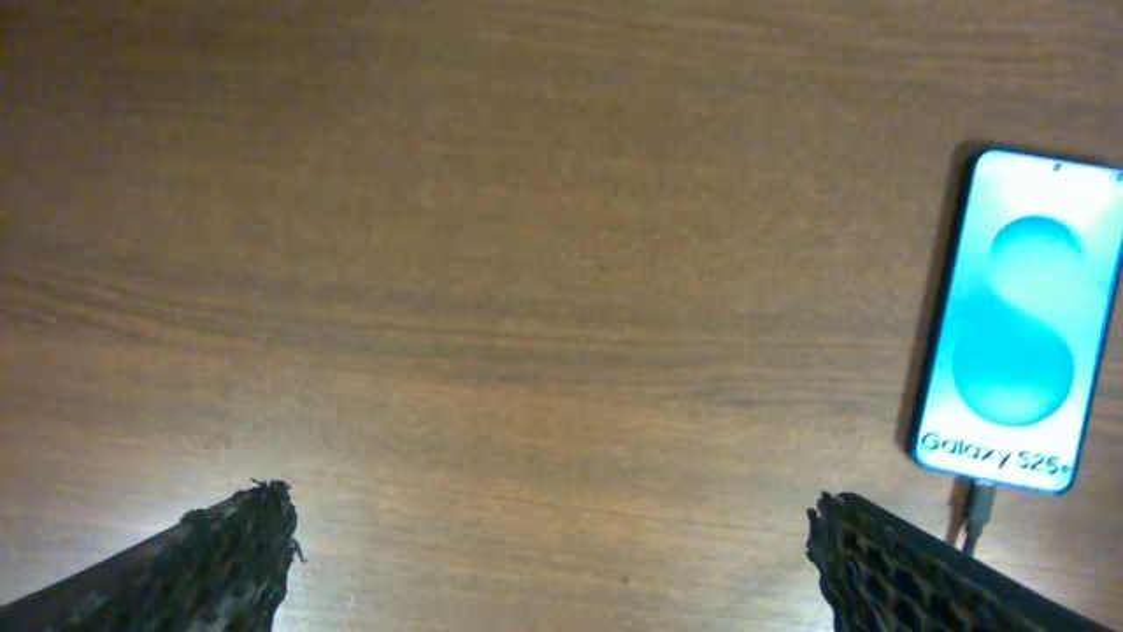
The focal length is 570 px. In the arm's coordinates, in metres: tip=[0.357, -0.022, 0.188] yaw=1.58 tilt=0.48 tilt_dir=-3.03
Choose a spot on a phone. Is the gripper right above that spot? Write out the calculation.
Phone: pixel (1030, 269)
Spot straight below the gripper: (580, 393)
Offset right in the picture ≈ 0.218 m
Offset up in the picture ≈ 0.063 m
Picture right, in the arm's axes = (cos(yaw), sin(yaw)) = (cos(1.58), sin(1.58)) = (-0.009, 1.000)
Picture up, in the arm's axes = (-sin(yaw), cos(yaw)) = (-1.000, -0.009)
Move = offset right × picture right + offset up × picture up = 0.218 × (-0.009, 1.000) + 0.063 × (-1.000, -0.009) = (-0.065, 0.217) m
New position = tip + move = (0.357, -0.022) + (-0.065, 0.217) = (0.292, 0.195) m
Length of the move = √((-0.065)² + 0.217²) = 0.227 m
Lined up (within 0.02 m)? 0.227 ≥ 0.02, so no
